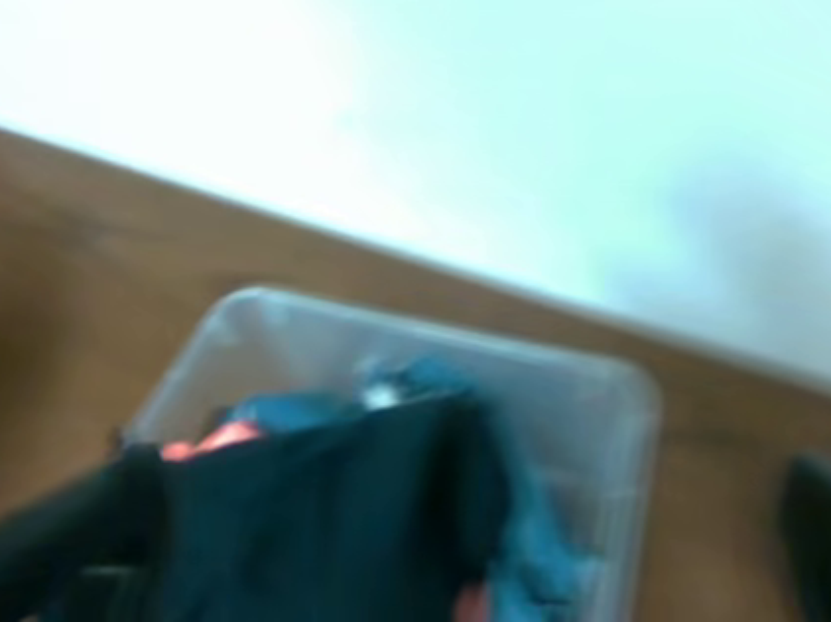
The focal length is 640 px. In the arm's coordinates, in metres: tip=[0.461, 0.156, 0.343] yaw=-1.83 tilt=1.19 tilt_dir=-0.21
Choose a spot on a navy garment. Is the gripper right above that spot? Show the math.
Navy garment: pixel (327, 524)
Going straight down, the gripper lands: below the image
Error right in the image ≈ -0.092 m
Error up in the image ≈ 0.076 m
Image right, in the arm's axes = (cos(yaw), sin(yaw)) = (cos(-1.83), sin(-1.83)) = (-0.256, -0.967)
Image up, in the arm's axes = (-sin(yaw), cos(yaw)) = (0.967, -0.256)
Move = error right × image right + error up × image up = -0.092 × (-0.256, -0.967) + 0.076 × (0.967, -0.256) = (0.097, 0.070) m
New position = tip + move = (0.461, 0.156) + (0.097, 0.070) = (0.558, 0.226) m
Length of the move = √(0.097² + 0.070²) = 0.120 m
Lined up (within 0.02 m)? 0.120 ≥ 0.02, so no
